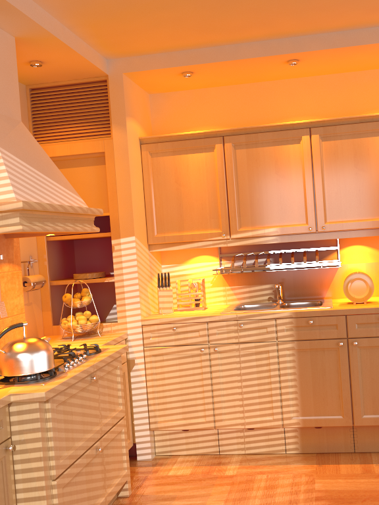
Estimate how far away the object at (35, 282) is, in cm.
374.9
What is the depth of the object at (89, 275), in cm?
411.8
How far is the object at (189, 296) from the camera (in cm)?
428.2
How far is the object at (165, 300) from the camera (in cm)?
414.9
